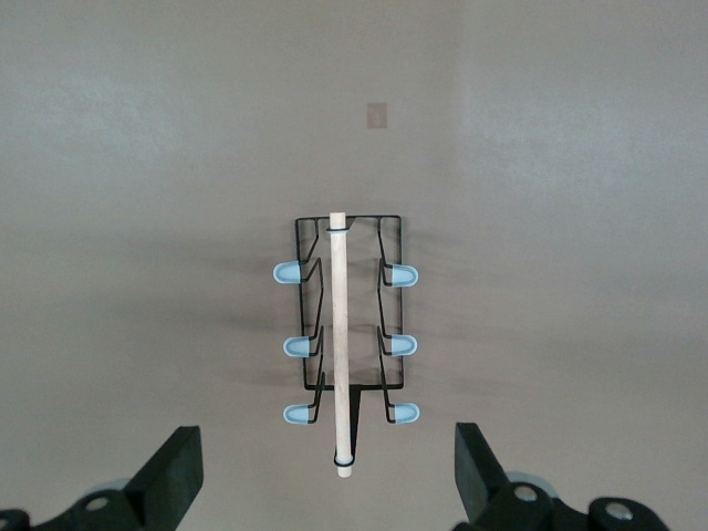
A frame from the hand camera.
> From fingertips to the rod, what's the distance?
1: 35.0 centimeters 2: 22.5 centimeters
2
